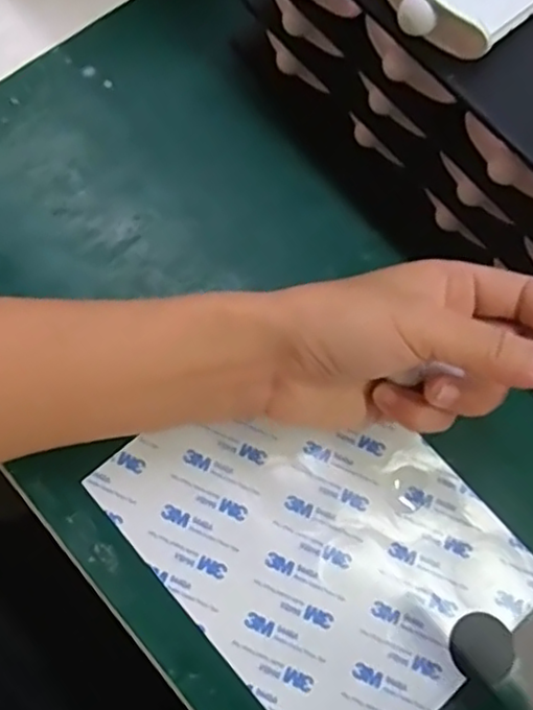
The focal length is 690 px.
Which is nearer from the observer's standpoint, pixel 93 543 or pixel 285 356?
pixel 285 356

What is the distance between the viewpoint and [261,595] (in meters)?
0.305

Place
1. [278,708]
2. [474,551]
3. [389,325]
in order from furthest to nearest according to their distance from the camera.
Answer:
[474,551] > [278,708] > [389,325]

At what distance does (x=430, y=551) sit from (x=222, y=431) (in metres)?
0.109

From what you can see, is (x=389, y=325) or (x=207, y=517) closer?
(x=389, y=325)

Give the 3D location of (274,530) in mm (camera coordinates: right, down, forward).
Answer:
(3, 80, 316)

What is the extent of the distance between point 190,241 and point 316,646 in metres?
0.204

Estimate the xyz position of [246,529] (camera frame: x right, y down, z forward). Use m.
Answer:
(-0.010, 0.080, 0.314)

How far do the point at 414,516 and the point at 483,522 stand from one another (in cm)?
3.2

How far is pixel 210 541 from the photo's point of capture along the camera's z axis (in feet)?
1.015

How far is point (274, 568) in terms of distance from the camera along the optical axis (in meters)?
0.310

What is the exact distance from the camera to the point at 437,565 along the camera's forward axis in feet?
1.069

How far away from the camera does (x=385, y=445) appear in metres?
0.338

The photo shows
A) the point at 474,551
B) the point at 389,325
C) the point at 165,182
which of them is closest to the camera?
the point at 389,325

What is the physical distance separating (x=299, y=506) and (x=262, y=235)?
14.4 cm

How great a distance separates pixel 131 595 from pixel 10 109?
0.259 m

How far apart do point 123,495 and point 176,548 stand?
1.32 inches

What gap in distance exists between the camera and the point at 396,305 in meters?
0.261

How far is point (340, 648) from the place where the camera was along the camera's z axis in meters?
0.305

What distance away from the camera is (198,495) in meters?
0.315

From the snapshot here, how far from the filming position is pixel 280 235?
0.377m

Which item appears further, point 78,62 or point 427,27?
point 78,62

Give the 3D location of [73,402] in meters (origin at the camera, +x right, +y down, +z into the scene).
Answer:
(-0.077, 0.019, 0.269)
